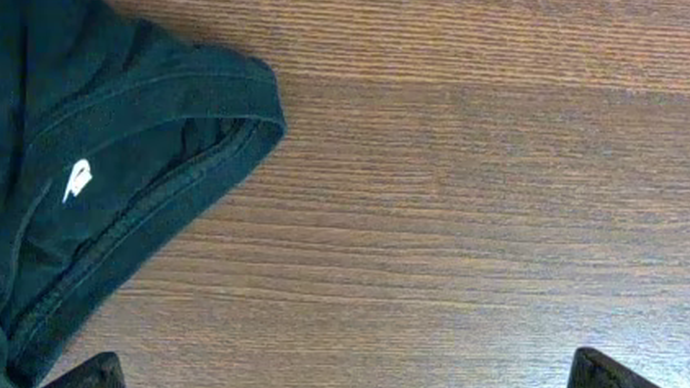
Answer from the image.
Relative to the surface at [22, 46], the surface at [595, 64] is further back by 4 cm.
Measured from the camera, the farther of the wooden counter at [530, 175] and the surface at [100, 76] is the wooden counter at [530, 175].
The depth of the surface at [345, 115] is 24 cm.
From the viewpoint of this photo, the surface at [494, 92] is 25 cm away.
